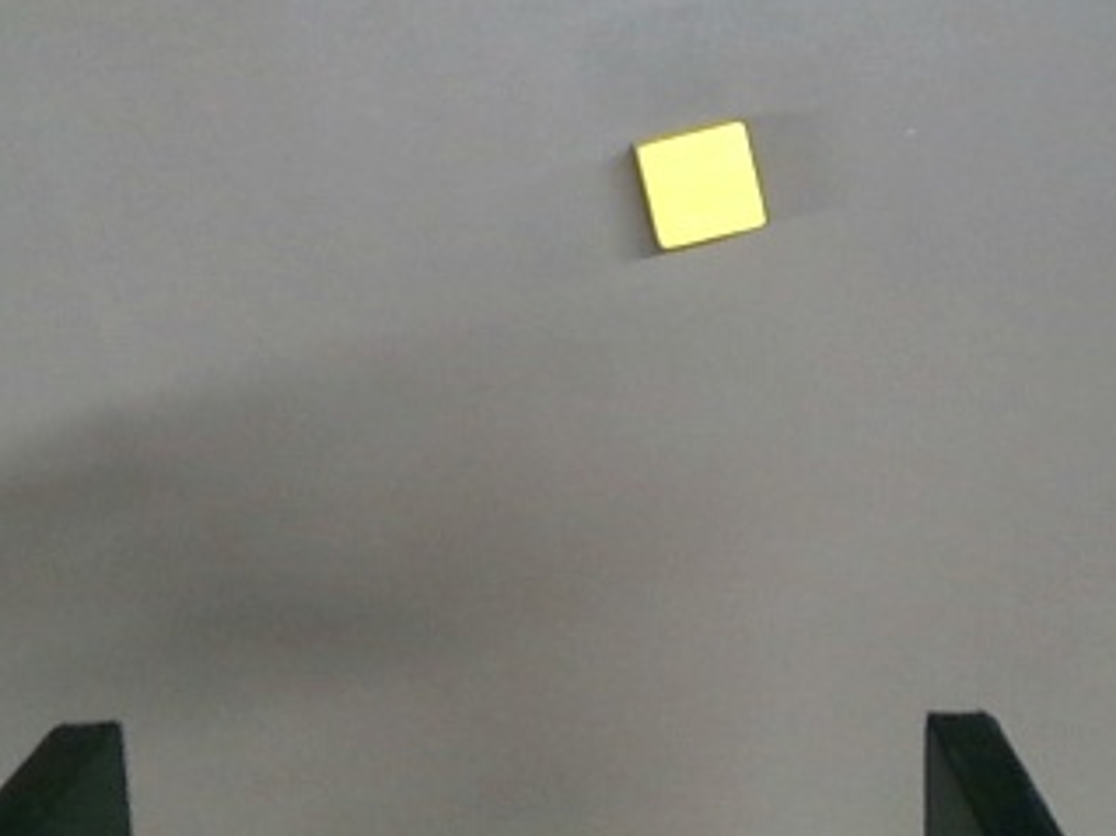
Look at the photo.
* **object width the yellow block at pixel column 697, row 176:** 5 centimeters
